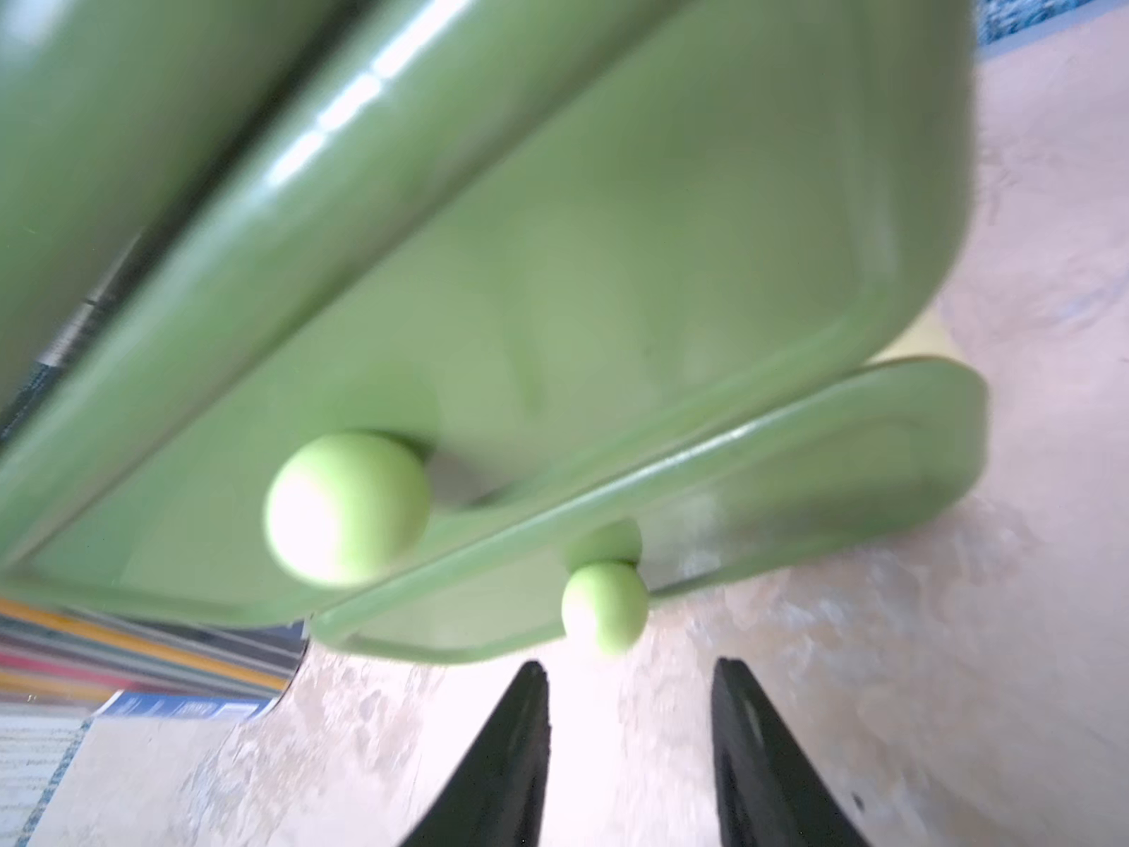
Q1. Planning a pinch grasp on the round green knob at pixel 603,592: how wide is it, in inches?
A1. 0.9

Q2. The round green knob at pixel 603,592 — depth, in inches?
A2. 5.1

